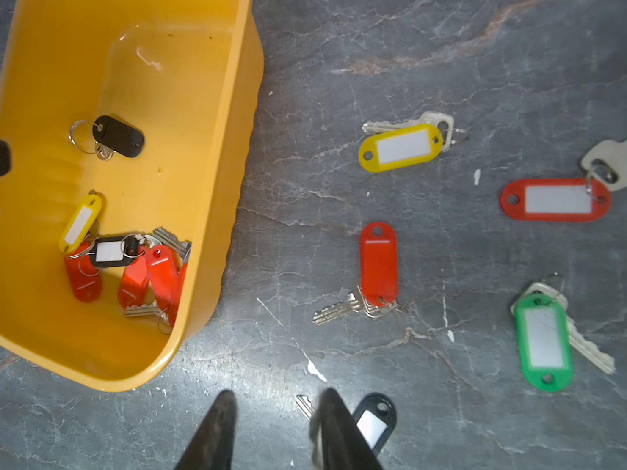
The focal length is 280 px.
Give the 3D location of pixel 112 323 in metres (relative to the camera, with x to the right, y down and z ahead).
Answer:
(-0.152, 0.062, 0.197)

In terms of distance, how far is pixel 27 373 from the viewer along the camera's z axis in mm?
219

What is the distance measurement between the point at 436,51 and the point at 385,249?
0.121 m

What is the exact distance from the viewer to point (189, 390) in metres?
0.200

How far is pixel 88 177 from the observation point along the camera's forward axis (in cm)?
21.8

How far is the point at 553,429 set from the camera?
173 millimetres

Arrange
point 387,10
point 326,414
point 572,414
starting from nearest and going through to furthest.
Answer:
point 326,414 < point 572,414 < point 387,10

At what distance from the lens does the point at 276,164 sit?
0.656 feet

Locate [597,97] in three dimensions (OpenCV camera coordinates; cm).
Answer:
(15.5, -7.1, 17.8)

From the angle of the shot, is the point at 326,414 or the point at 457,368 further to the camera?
the point at 457,368

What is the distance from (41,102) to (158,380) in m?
0.211

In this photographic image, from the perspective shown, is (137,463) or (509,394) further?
(137,463)

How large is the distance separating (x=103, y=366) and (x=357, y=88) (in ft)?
0.739

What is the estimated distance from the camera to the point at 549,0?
0.184m

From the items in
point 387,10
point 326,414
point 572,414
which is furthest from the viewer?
point 387,10

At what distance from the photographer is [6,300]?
0.169m

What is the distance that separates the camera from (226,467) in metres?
0.076

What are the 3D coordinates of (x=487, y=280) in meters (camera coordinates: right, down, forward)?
(0.100, 0.025, 0.180)

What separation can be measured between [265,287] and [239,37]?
0.139 meters

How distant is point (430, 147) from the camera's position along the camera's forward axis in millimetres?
184

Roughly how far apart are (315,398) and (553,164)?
7.57 inches

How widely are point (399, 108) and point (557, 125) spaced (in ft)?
0.280

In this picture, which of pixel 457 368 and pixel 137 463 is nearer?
pixel 457 368
